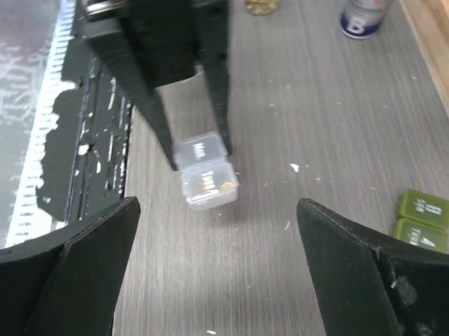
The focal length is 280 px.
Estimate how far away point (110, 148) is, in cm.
33.0
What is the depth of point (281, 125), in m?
0.318
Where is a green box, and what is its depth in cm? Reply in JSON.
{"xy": [419, 206], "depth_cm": 25.0}
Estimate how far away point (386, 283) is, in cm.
6.8
